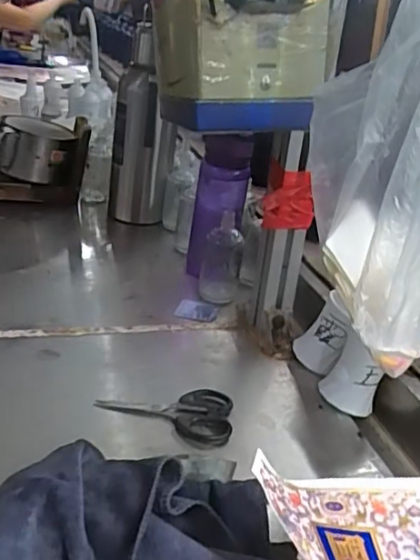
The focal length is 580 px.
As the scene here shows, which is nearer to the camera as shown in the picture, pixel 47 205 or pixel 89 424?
pixel 89 424

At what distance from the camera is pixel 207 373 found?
64.4 centimetres

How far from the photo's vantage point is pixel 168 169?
1001 millimetres

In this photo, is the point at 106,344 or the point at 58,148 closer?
the point at 106,344

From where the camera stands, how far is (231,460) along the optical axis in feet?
1.73

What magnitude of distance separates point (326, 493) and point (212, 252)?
438 mm

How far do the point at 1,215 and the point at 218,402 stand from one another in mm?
575

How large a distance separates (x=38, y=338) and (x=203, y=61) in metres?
0.36

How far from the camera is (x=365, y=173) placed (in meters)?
0.40

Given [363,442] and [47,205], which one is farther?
[47,205]

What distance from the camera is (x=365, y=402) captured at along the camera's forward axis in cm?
61.5

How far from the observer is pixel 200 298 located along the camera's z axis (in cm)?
79.7

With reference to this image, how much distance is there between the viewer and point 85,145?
1018 millimetres

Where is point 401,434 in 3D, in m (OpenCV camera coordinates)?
(0.207, 0.166, 0.632)

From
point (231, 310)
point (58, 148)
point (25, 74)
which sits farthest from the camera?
point (25, 74)

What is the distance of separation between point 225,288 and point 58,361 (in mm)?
270

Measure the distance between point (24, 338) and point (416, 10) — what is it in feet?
1.70

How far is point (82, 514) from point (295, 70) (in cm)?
42.6

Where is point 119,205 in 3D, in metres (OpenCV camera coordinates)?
(-0.158, -0.129, 0.997)

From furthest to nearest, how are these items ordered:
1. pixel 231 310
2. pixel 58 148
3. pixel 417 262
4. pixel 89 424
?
pixel 58 148 > pixel 231 310 > pixel 89 424 > pixel 417 262

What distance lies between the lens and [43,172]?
1015 mm

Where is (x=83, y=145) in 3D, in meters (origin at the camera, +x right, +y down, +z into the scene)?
(-0.227, -0.242, 1.019)

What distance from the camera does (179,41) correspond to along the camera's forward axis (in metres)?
0.53
